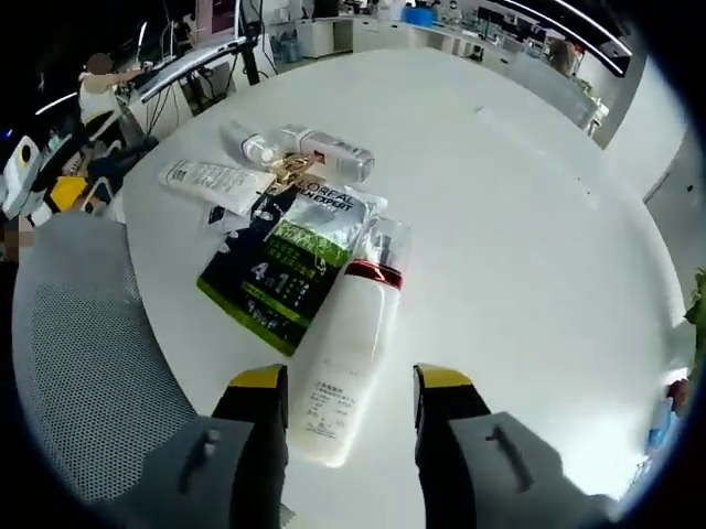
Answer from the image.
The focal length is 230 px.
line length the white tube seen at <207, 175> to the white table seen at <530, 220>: 36.5 cm
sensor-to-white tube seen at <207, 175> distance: 20.9 cm
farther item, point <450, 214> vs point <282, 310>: Point <450, 214>
